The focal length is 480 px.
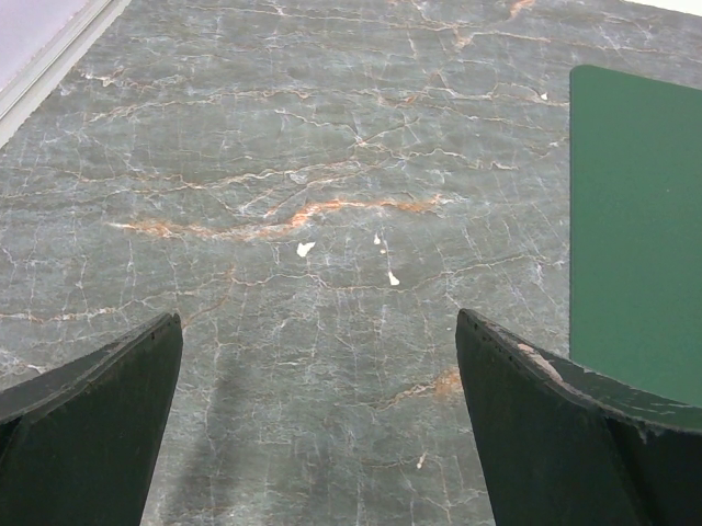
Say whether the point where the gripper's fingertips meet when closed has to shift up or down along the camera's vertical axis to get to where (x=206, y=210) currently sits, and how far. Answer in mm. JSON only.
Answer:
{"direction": "up", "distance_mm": 47}

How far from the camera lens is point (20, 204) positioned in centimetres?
23.8

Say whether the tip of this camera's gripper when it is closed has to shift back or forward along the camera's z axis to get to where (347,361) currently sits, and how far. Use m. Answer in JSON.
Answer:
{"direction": "forward", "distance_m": 0.065}

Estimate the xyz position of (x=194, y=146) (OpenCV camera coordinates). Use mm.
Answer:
(-92, -68, 272)

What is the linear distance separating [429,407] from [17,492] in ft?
0.546

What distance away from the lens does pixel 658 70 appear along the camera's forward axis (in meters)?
0.359

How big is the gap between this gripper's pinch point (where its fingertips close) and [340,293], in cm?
8.3

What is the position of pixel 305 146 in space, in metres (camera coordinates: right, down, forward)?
(-0.027, -0.069, 0.281)

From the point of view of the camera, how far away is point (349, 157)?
0.280 m

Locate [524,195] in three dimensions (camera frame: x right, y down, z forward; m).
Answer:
(0.100, -0.039, 0.278)

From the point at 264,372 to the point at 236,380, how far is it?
1.3 cm

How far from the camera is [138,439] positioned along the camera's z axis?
0.110 metres

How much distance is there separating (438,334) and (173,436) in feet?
0.409

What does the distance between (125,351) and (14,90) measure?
0.299 metres

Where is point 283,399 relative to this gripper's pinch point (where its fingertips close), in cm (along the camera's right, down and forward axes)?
(-1.9, 4.0, 5.3)

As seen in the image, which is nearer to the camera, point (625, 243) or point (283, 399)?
point (283, 399)

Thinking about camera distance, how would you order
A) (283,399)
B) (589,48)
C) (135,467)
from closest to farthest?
(135,467) < (283,399) < (589,48)

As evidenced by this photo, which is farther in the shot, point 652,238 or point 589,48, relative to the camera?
point 589,48

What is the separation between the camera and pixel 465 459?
0.197m

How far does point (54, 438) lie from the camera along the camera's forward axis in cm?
7.5

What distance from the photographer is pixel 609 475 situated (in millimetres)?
73

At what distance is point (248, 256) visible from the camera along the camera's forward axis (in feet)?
0.777

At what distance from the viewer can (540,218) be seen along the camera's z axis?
27.0 centimetres

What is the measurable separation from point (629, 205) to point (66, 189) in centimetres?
31.7

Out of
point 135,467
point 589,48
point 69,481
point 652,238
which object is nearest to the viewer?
point 69,481

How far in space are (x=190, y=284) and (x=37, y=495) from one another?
0.160 metres

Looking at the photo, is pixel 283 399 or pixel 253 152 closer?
pixel 283 399
